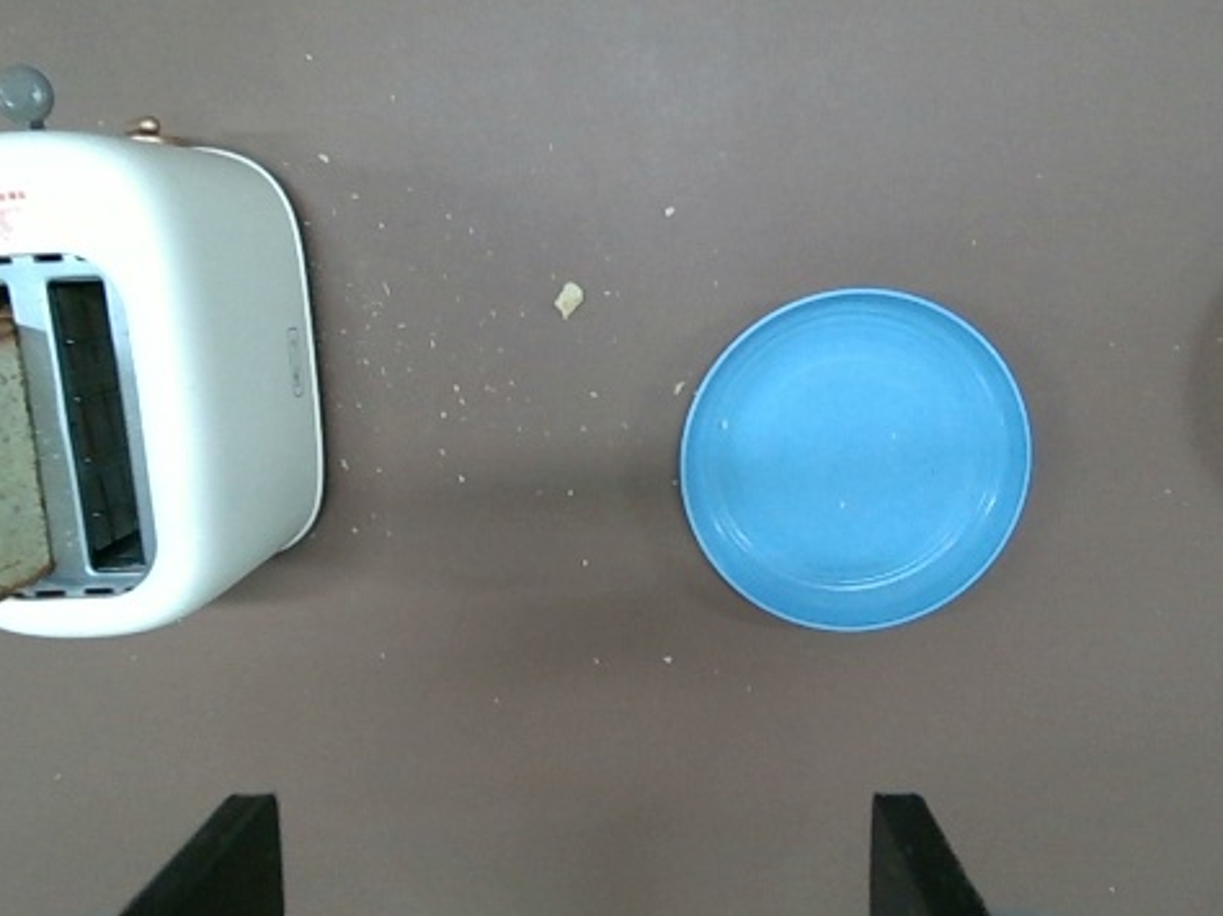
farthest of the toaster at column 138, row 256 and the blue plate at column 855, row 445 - the blue plate
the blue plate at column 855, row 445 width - 198 millimetres
